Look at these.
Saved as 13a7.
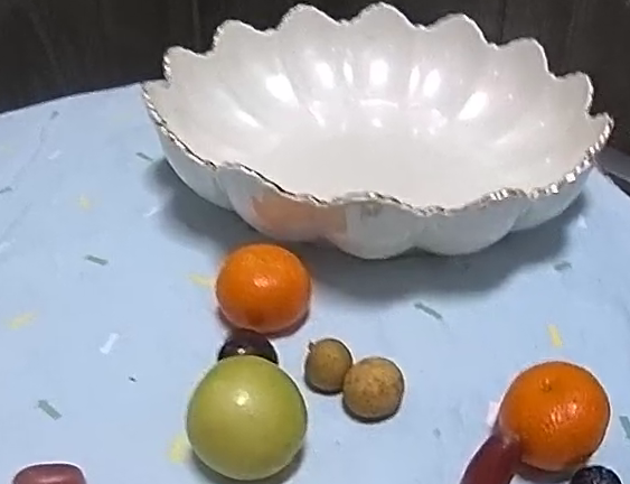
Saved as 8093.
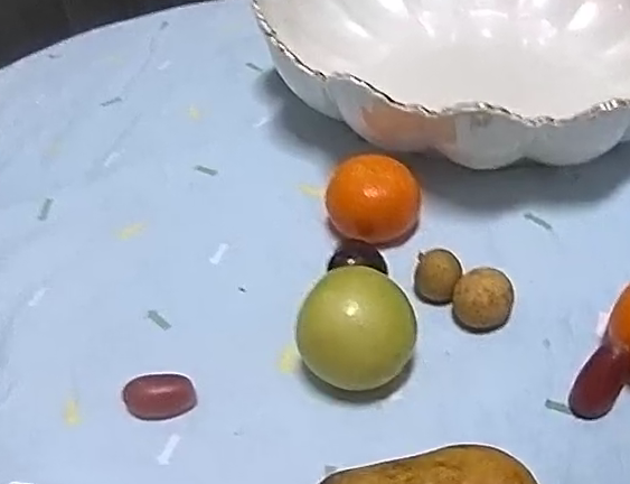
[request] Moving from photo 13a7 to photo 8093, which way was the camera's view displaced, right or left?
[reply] left
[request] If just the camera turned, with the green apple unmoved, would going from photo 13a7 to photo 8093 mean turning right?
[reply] no
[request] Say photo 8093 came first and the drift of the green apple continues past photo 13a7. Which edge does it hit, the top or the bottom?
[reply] the bottom
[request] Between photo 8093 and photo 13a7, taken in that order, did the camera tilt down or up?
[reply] up
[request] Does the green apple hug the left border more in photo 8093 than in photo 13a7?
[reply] no
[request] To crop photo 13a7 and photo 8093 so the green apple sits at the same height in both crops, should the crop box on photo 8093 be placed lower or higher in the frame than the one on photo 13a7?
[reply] higher
